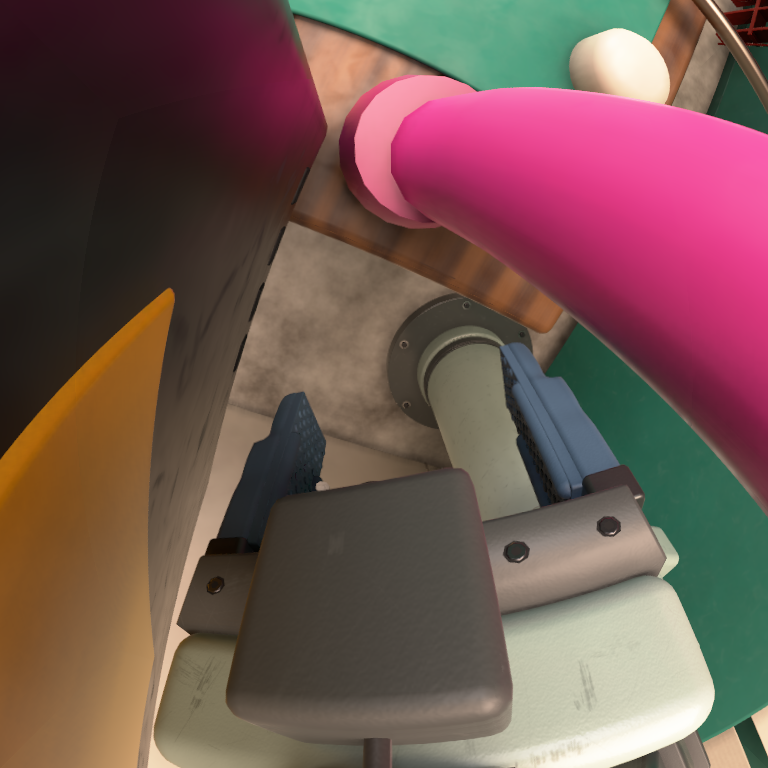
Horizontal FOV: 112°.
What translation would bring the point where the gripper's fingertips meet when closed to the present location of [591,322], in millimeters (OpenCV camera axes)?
(50, -23, -57)

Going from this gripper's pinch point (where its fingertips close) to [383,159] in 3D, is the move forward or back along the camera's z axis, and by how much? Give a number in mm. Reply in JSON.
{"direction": "forward", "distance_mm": 57}

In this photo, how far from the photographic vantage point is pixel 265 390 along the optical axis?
1230 mm

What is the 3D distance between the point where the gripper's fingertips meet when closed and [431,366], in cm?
94.9

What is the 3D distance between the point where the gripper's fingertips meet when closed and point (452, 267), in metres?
0.238

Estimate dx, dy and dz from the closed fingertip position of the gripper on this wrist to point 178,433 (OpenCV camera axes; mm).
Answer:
(-87, 13, -24)

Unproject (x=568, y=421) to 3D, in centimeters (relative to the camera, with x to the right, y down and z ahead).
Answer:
(5.0, 1.0, 9.9)

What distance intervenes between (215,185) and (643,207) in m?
0.092

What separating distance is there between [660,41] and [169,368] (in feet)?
1.726

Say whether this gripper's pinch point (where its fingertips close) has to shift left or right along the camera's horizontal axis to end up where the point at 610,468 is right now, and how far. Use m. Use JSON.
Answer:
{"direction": "right", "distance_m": 0.043}

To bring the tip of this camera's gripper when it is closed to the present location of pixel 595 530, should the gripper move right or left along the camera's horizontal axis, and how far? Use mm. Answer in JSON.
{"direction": "right", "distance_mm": 28}

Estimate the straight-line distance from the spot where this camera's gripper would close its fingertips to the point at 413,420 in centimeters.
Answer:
120.5

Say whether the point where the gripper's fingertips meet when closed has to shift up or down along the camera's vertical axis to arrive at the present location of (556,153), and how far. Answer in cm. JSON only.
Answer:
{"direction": "up", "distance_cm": 7.0}

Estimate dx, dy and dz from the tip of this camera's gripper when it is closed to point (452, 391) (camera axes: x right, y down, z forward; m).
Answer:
(0.159, 0.013, 0.796)

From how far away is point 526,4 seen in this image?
0.215 meters

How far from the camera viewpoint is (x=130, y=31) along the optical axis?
1.9cm

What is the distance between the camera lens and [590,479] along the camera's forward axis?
0.079 m

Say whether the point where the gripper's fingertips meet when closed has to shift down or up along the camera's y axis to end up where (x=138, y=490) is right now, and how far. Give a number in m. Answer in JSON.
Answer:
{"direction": "down", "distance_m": 0.021}

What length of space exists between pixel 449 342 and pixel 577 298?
100.8 centimetres

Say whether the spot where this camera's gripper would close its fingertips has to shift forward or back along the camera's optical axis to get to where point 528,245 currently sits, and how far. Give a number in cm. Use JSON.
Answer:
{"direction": "back", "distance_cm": 4.5}
